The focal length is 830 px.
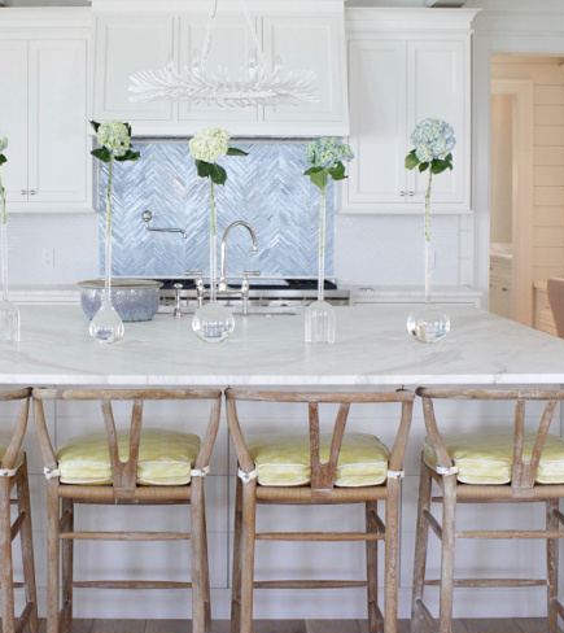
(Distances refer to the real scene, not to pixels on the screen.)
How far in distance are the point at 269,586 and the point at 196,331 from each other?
2.66 ft

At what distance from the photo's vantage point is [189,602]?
2729 mm

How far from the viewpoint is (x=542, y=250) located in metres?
7.27

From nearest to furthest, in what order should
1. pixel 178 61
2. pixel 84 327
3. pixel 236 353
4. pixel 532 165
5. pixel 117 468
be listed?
pixel 117 468 < pixel 236 353 < pixel 84 327 < pixel 178 61 < pixel 532 165

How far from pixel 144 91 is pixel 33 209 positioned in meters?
1.82

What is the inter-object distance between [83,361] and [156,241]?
9.19ft

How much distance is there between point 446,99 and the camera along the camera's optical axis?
484 cm

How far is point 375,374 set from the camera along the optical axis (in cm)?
230

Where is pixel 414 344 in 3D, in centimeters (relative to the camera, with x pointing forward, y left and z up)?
(278, -43, -9)

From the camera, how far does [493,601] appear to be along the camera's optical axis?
2.82 metres

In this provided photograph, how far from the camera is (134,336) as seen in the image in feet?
9.42

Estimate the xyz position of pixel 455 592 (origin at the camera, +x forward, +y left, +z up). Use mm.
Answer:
(2793, -555, -882)

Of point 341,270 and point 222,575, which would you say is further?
point 341,270

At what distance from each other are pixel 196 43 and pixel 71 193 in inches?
44.4

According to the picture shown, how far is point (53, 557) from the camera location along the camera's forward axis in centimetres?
226

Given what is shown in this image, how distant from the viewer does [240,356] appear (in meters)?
2.53

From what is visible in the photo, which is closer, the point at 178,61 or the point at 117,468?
the point at 117,468

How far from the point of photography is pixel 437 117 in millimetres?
4825

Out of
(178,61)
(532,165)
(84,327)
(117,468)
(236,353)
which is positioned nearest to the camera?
(117,468)

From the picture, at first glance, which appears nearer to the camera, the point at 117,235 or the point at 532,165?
the point at 117,235

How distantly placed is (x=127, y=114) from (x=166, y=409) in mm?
2438

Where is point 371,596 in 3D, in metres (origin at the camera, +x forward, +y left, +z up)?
(2.61, -0.27, -0.84)

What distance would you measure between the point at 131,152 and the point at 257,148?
241 cm
